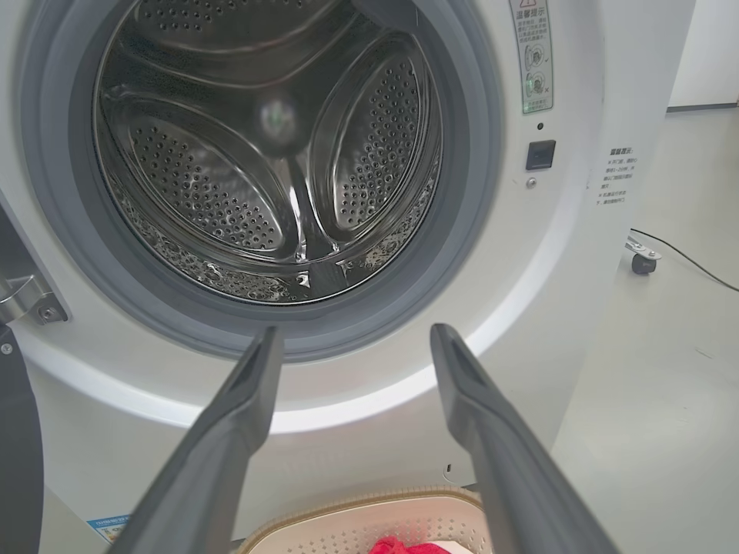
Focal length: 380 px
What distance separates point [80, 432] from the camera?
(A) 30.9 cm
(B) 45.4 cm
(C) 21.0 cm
A
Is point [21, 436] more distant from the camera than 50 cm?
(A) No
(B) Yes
A
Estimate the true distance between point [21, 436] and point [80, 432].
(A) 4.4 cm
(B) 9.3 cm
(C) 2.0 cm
B
